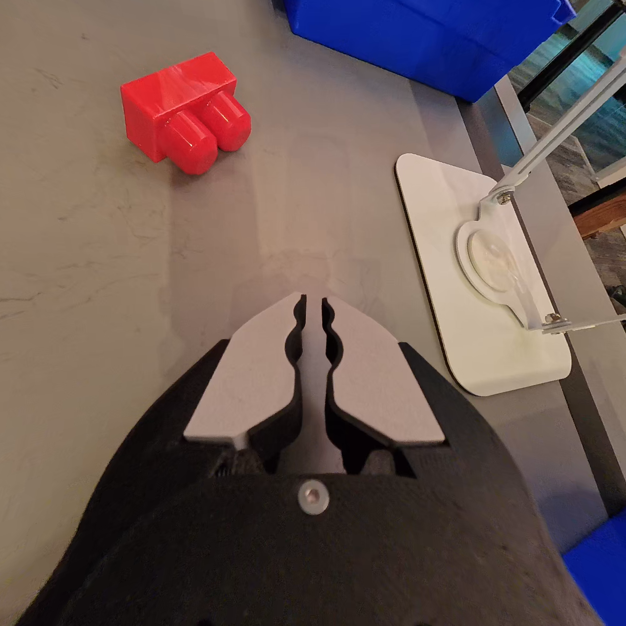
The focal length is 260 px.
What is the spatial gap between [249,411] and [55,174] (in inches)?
6.22

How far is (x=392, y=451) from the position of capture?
63mm

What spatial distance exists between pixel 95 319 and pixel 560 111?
4.862 metres

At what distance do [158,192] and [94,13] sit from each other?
0.133 meters

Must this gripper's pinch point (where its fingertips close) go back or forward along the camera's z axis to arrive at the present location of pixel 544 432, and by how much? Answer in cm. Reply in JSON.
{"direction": "forward", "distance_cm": 7.0}

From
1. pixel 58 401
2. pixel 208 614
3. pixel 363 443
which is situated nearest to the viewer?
pixel 208 614

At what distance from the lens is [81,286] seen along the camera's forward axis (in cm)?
12.1

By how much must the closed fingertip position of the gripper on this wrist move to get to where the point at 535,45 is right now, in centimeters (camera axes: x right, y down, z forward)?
(24.3, -28.6, 14.3)

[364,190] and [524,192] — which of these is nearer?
[364,190]

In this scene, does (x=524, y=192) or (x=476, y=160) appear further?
(x=524, y=192)

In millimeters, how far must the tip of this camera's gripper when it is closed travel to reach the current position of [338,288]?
38

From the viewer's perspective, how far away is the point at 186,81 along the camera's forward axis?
5.45 inches

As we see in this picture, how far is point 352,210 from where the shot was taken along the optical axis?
20.6cm

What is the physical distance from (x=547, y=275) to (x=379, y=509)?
0.363 m

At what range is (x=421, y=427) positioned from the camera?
0.067m

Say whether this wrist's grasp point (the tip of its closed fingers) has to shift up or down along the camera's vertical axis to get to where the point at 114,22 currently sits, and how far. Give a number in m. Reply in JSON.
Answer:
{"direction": "up", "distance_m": 0.181}

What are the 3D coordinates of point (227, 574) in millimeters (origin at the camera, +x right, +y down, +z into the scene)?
(-13, 41, 41)

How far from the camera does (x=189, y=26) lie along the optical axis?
0.195 meters

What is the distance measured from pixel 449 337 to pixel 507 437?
8.6cm

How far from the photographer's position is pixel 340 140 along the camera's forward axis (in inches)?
8.85

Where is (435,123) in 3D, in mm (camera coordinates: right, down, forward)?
(139, -216, 299)

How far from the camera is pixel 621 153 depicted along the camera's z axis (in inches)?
142.86

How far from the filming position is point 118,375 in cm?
11.6

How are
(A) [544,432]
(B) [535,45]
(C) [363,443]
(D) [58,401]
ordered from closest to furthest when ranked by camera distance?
(C) [363,443] → (D) [58,401] → (A) [544,432] → (B) [535,45]

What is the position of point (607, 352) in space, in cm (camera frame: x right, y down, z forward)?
(33.4, 4.4, 29.7)

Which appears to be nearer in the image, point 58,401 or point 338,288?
point 58,401

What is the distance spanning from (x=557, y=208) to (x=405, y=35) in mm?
298
